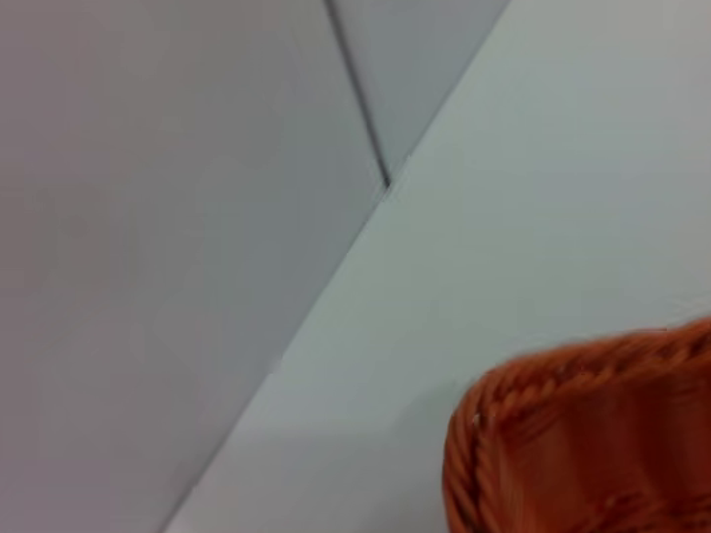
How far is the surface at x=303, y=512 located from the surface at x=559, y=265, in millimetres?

They're about 158 millimetres apart.

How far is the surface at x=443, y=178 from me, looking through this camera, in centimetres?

It's about 40.8 centimetres away.

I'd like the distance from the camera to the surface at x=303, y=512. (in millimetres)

It's about 337 millimetres away.

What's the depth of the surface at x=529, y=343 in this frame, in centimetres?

Close to 35.8 centimetres.

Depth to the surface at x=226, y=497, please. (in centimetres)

Roughly 34.7 centimetres from the viewpoint.

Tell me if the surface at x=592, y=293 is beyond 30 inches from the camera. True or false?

False.

